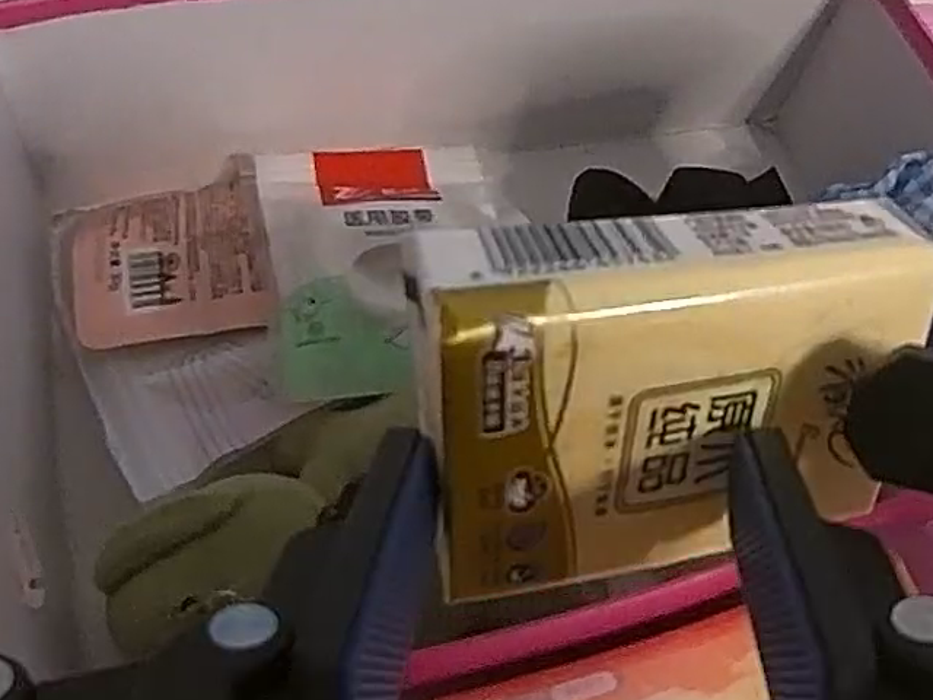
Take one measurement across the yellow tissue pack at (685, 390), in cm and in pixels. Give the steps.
True span ≈ 4.9 cm
Endpoints: (671, 216), (700, 559)
Apparent span = √((700 - 671)² + (559 - 216)²) = 344 px
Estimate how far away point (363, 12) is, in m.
0.242
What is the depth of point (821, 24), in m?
0.315
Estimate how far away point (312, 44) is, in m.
0.245
